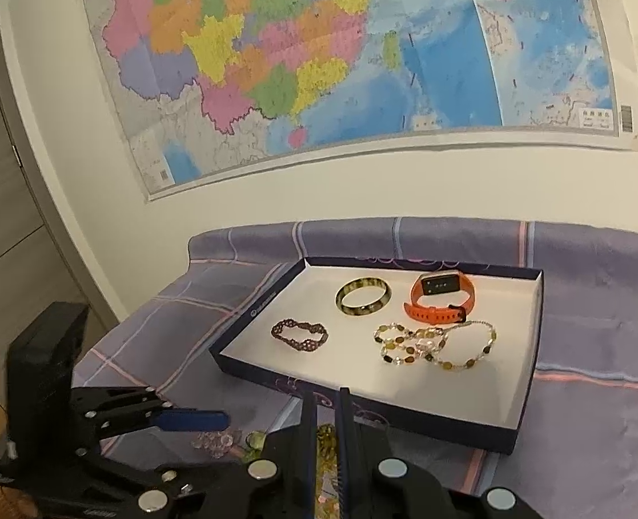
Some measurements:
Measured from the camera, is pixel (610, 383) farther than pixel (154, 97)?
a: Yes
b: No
b: No
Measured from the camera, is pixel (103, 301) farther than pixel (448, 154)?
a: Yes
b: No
a: Yes
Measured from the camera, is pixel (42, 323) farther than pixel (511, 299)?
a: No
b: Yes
a: No
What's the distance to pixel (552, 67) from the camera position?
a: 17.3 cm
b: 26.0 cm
b: 26.0 cm
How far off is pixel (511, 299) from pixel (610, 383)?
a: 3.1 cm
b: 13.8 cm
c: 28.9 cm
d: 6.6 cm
b: 13.8 cm
